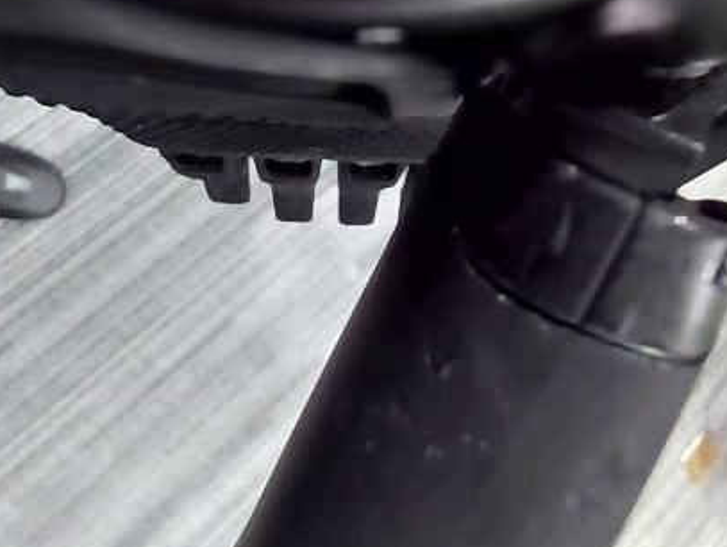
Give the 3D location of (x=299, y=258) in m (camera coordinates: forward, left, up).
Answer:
(0.667, 0.081, 0.018)

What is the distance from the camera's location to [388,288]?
6.6 cm

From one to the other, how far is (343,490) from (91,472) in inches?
25.87

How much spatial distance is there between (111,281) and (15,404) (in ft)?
0.530

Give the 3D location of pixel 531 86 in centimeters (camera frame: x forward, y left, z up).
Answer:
(5.6, -1.7, 1.9)

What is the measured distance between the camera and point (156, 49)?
54 mm

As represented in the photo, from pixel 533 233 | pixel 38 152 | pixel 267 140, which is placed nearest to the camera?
pixel 533 233

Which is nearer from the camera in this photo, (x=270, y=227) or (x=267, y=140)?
(x=267, y=140)

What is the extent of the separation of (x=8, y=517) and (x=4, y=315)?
0.745 feet

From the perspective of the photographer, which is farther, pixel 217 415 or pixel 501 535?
pixel 217 415

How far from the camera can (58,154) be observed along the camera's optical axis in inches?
21.24

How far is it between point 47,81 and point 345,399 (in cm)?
5.1

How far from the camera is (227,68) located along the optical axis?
5.6 centimetres

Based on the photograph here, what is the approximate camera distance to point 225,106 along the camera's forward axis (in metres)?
0.066

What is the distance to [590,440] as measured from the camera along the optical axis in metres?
0.060

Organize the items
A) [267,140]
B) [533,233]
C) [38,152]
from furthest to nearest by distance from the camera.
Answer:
[38,152]
[267,140]
[533,233]

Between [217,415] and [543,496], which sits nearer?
[543,496]

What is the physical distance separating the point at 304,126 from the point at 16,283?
580 millimetres

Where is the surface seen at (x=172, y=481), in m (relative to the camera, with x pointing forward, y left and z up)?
(0.652, 0.236, -0.258)

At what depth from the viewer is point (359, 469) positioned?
63 mm

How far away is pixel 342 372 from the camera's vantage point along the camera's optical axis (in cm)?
6.8

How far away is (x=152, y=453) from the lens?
2.080ft

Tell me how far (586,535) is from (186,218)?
59.0cm
